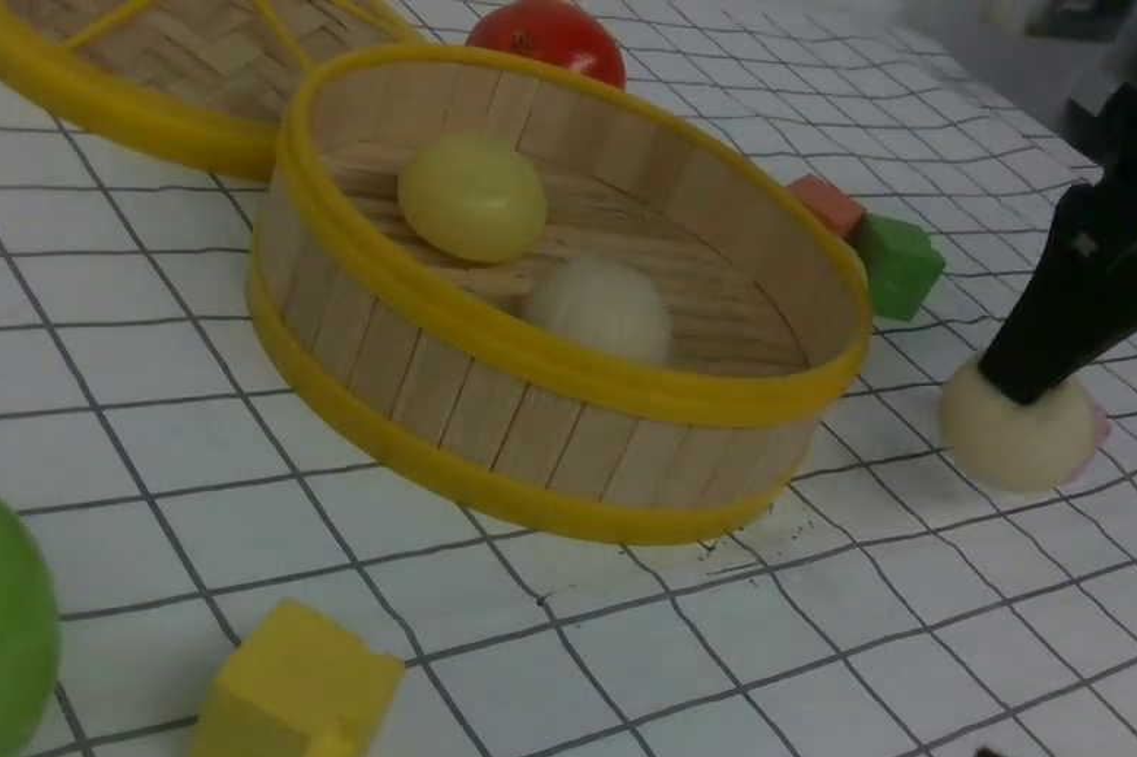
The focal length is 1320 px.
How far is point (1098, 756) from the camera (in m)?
0.438
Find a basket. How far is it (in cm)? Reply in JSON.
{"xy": [617, 450], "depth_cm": 40.6}
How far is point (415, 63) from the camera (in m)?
0.507
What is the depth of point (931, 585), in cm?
47.9
